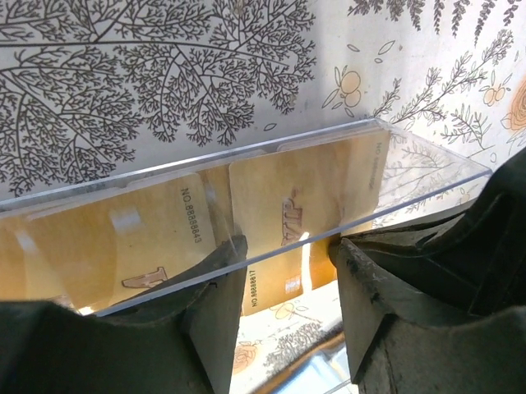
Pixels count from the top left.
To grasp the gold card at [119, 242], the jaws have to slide left.
